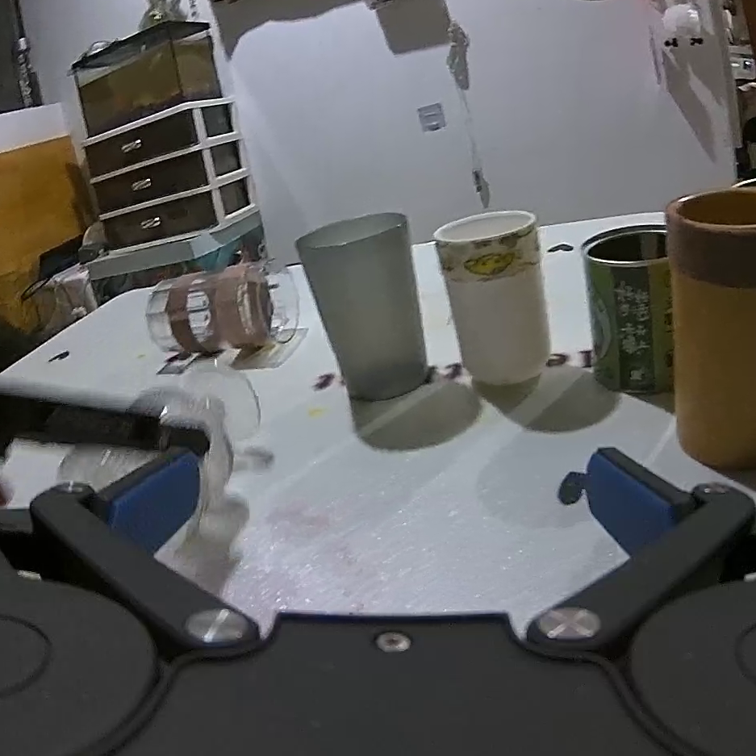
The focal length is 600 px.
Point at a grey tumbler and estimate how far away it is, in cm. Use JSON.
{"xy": [360, 270], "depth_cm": 36.7}
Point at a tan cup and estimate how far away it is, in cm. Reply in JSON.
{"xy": [741, 248], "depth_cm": 20.8}
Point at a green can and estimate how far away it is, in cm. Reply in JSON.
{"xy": [628, 277], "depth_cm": 31.0}
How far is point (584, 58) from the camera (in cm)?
115.0
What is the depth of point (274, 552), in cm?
27.3
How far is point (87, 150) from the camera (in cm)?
125.8
